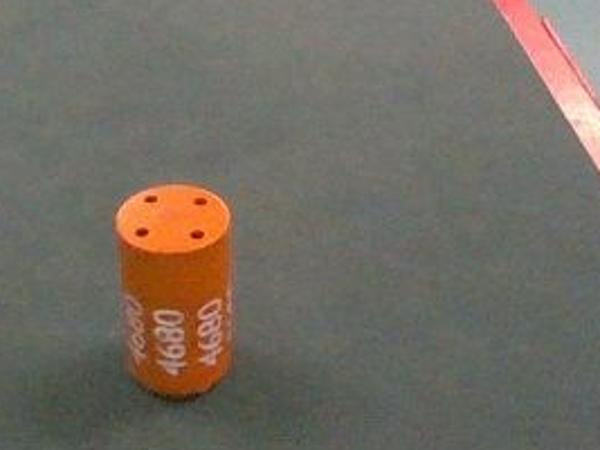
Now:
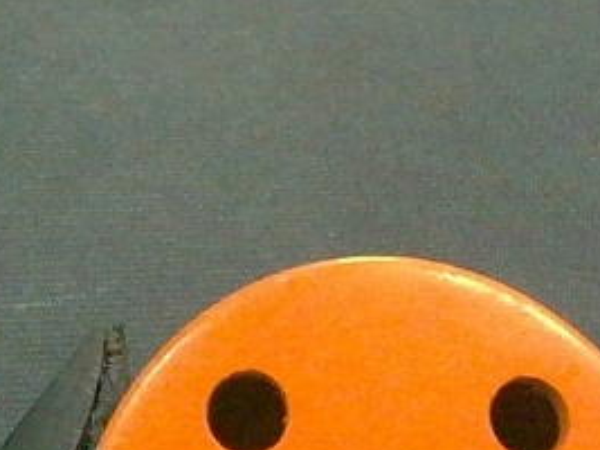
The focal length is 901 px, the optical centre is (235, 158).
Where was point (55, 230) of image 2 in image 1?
hidden
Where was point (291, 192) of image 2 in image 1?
[299, 275]
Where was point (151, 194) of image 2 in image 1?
hidden
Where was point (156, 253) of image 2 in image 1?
hidden
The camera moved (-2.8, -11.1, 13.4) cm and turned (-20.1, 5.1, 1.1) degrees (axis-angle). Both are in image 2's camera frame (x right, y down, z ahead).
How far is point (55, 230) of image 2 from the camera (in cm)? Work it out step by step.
Match in image 1: hidden, so can't triangulate
Depth by eye ≈ 29.1 cm
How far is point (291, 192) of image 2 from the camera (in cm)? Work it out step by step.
Match in image 1: (299, 275)
Lens distortion: small
Corrected for the turn = (299, 275) rotated by (20.1, -5.1, -1.1) degrees = (217, -46)
Parallax in y = -46 - 192 = -238 px
Pixels from centre = -46 - 158 = -204 px
Depth = (focal length × move down - pixels from centre × move ahead) / parallax = (901 × (-11.1) - (-204) × 13.4) / (-238) = (-10001.1 - (-2733.6)) / (-238) = -7267.5 / (-238) = 30.5 cm
